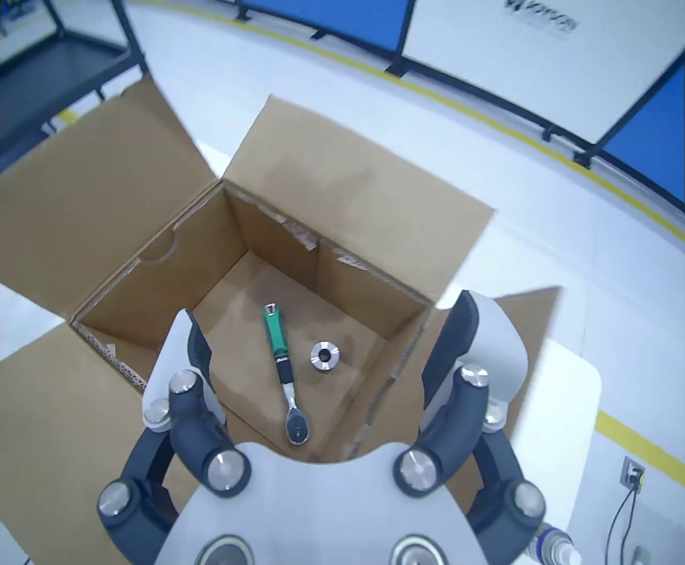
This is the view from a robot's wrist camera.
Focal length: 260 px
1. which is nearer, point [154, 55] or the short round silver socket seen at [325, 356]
the short round silver socket seen at [325, 356]
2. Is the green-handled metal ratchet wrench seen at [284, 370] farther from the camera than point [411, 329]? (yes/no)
yes
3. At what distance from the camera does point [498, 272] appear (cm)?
124.8 centimetres
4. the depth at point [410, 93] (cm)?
177.7 centimetres
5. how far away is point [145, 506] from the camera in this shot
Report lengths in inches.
2.6 inches
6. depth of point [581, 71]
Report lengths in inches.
50.2 inches
